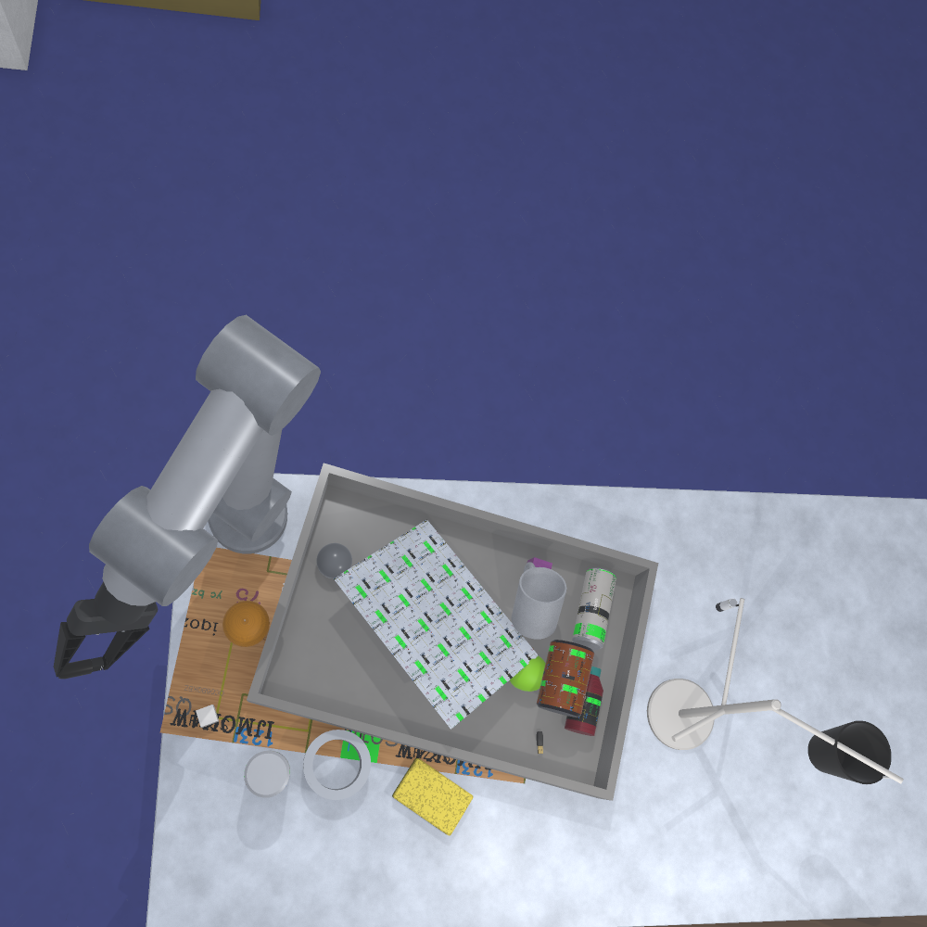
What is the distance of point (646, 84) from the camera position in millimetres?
2992

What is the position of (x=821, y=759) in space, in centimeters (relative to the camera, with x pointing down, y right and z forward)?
(41.6, 50.3, 132.4)

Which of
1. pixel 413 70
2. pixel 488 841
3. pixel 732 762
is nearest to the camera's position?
pixel 488 841

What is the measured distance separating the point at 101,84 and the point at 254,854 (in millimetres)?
2183

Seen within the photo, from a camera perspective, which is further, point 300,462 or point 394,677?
point 300,462

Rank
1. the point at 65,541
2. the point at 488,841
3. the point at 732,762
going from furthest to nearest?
the point at 65,541 > the point at 732,762 > the point at 488,841

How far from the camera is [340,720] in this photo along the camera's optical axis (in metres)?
1.467

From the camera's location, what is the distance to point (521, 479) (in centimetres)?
253.6

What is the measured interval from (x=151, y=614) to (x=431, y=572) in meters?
0.496

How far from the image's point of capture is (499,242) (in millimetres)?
2737

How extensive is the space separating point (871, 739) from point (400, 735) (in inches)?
27.10

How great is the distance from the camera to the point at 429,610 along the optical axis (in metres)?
1.532

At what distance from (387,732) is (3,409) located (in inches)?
57.95

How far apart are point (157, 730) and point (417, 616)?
39.92 inches

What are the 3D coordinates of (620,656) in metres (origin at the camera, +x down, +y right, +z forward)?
(0.336, 0.273, 1.637)

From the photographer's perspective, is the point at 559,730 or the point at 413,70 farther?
the point at 413,70

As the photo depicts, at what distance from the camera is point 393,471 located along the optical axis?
97.77 inches

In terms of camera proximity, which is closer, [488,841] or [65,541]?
[488,841]

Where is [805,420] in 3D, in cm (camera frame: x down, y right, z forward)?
(-12.5, 99.2, 273.6)

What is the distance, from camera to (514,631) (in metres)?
1.571

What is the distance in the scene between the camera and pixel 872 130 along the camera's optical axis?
3.094 meters

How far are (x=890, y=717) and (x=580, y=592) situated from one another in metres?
0.608

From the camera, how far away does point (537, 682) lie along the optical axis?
5.079ft
